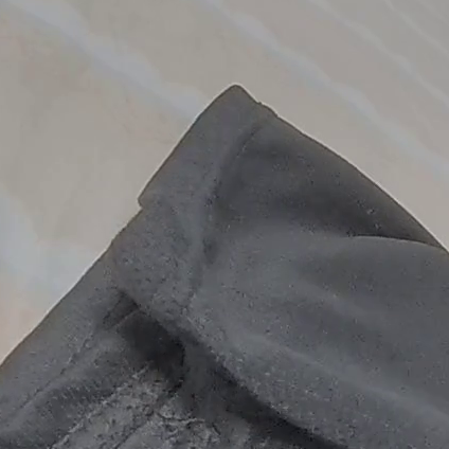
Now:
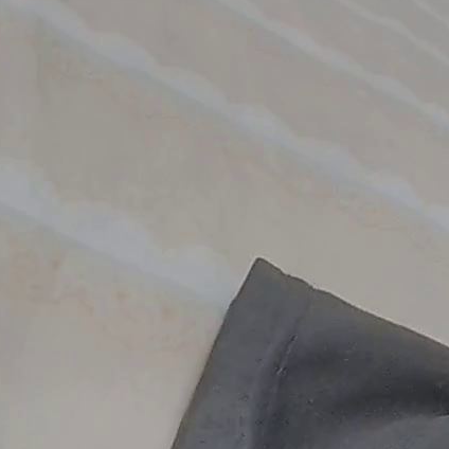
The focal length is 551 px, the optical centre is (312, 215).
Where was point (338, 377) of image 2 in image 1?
[288, 177]
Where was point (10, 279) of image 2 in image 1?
[47, 77]
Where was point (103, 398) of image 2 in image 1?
[106, 164]
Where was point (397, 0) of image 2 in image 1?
out of view
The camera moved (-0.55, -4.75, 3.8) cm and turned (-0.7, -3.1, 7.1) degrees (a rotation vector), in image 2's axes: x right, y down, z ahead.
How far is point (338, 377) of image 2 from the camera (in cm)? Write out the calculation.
Same point in image 1: (288, 177)
Lens distortion: small
Corrected for the turn = (288, 177) rotated by (0.7, 3.1, -7.1) degrees = (313, 172)
Parallax in y = 172 − 377 = -205 px
Pixels from centre = 172 − 215 = -43 px
Depth = (focal length × move down − pixels from centre × move ahead) ÷ parallax = (551 × (-4.75) − (-43) × 3.8) ÷ (-205) = (-2617.25 − (-163.4)) ÷ (-205) = -2453.85 ÷ (-205) = 12.0 cm
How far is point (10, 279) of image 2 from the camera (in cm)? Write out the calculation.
Same point in image 1: (47, 77)
Lens distortion: too large to triangulate
Depth by eye ≈ 11.5 cm
